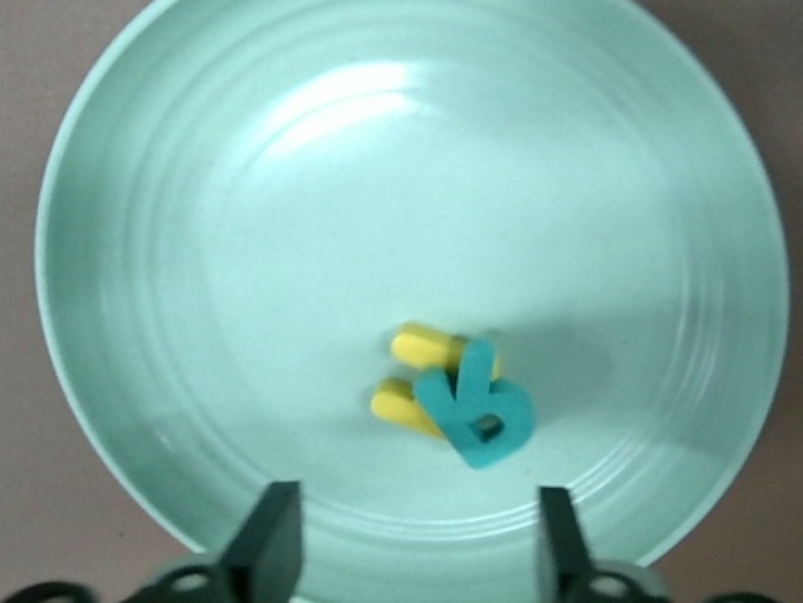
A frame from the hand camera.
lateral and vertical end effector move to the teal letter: right 0.6 inches, up 0.8 inches
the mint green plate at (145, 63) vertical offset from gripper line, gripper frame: up 4.5 inches
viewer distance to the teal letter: 8.1 inches
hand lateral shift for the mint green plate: left 2.7 inches
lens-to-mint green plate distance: 7.0 inches
